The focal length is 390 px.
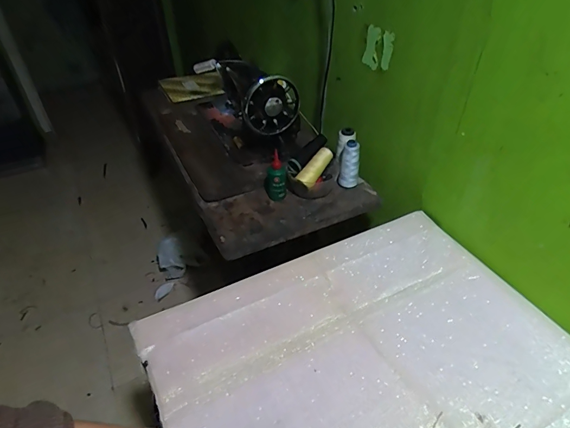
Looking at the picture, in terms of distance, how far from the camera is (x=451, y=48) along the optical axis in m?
0.652

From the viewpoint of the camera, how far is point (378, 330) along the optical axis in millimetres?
630

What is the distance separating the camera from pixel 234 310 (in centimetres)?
65.6

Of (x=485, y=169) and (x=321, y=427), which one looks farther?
(x=485, y=169)

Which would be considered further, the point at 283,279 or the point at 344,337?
the point at 283,279

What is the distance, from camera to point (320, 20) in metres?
0.906

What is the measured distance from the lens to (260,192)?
2.939 ft

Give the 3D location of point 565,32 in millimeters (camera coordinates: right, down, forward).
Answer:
(357, -230, 487)

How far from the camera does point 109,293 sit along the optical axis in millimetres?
1561

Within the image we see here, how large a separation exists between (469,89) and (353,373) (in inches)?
19.13

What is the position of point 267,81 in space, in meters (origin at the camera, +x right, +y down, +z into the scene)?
(-0.036, -0.278, 0.822)

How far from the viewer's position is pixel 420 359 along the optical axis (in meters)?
0.585

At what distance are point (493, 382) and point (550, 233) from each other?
24.2cm

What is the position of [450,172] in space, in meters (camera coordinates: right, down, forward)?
(0.311, -0.078, 0.725)

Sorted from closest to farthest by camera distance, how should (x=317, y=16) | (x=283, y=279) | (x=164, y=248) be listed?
1. (x=283, y=279)
2. (x=317, y=16)
3. (x=164, y=248)

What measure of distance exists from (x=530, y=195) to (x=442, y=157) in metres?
0.169

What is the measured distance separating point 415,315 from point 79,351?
4.292ft

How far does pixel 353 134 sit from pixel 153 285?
1.118 meters

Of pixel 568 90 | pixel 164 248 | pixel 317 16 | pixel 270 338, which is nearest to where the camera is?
pixel 568 90

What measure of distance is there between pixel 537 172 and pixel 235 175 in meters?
0.608

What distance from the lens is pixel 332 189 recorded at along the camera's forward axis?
0.899m

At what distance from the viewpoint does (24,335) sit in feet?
4.816

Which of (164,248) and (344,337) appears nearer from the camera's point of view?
(344,337)
